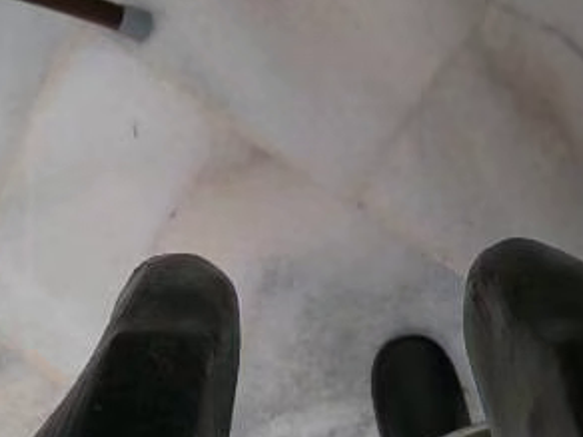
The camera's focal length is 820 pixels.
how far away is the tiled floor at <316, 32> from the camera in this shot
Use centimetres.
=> Approximately 67.0 centimetres.
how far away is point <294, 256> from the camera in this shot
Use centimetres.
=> Approximately 65.8 centimetres.
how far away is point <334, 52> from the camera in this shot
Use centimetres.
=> Approximately 66.8 centimetres.
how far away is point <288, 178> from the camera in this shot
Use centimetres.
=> Approximately 66.2 centimetres.
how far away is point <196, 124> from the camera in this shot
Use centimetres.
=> Approximately 67.2 centimetres.
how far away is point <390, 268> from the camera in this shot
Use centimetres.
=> Approximately 65.1 centimetres.
